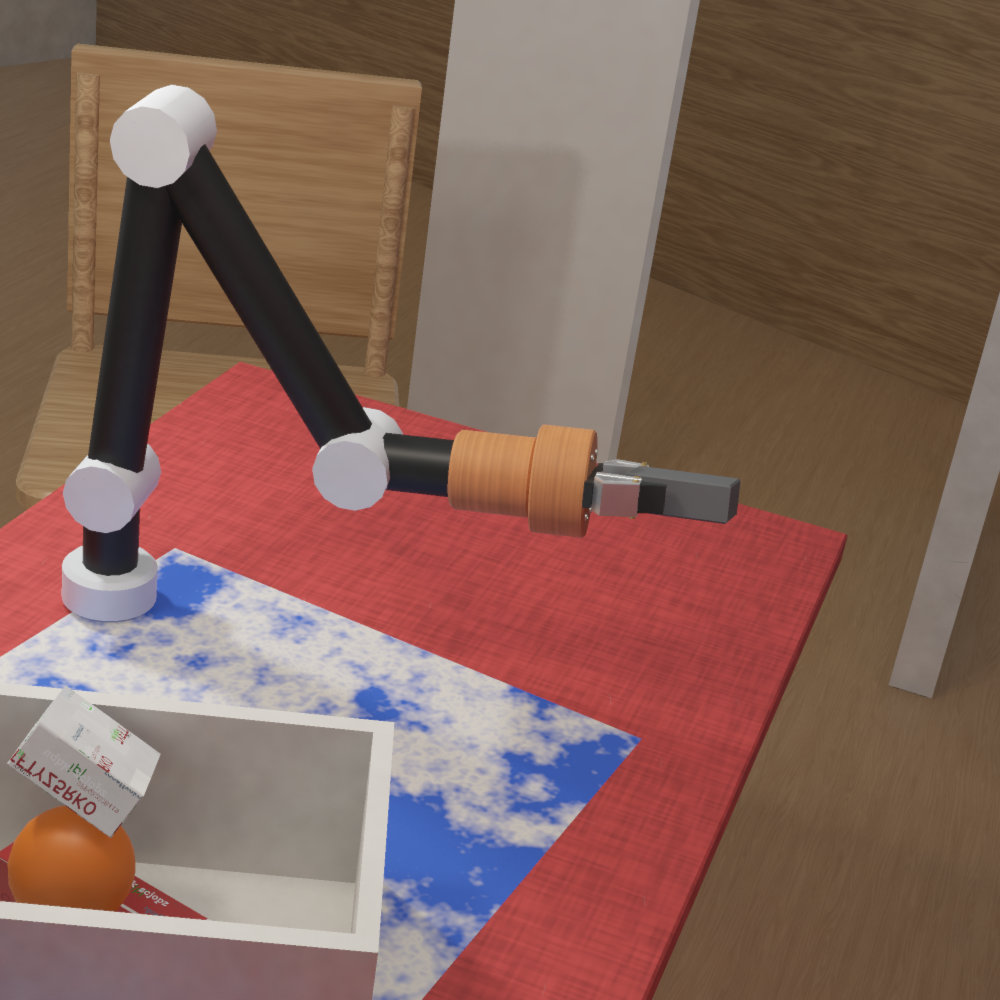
| camera-to-box @ (86,761) distance (centimeters) | 94 |
| camera-to-block @ (694,494) distance (centimeters) | 121 |
| camera-to-spot at pixel (334,748) distance (centimeters) | 106 |
| camera-to-spot at pixel (220,953) distance (centimeters) | 88 |
